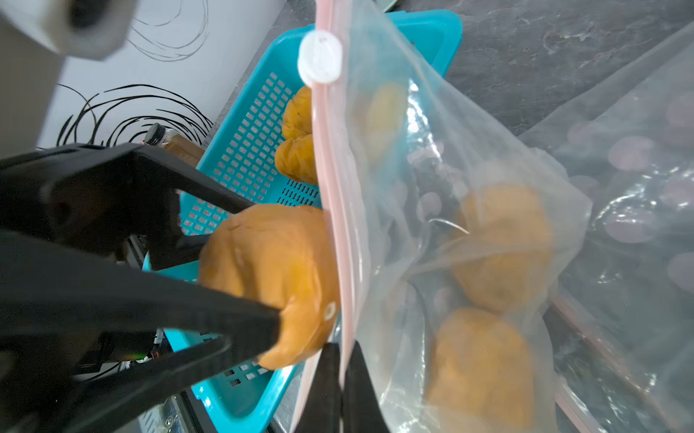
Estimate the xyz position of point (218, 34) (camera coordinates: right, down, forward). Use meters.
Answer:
(-0.296, -0.411, 0.589)

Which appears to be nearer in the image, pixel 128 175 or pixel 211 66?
pixel 128 175

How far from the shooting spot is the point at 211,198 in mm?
137

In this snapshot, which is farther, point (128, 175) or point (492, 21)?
point (492, 21)

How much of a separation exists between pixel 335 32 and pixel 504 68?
0.935 ft

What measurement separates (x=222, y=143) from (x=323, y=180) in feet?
0.98

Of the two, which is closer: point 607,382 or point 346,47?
point 346,47

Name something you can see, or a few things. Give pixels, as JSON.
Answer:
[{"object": "zipper bag", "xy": [432, 169]}]

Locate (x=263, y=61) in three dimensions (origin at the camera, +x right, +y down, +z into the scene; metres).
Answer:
(-0.107, -0.201, 0.338)

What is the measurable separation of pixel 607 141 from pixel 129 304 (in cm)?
31.4

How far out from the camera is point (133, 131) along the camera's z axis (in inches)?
21.18

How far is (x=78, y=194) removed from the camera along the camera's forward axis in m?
0.09

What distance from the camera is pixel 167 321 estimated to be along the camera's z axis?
2.54 inches

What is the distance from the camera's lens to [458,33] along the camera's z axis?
186 millimetres

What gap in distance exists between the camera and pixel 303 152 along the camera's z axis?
11.53 inches

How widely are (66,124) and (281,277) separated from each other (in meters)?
0.66

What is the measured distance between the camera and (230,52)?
62.0 cm

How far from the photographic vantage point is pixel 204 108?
0.62 meters
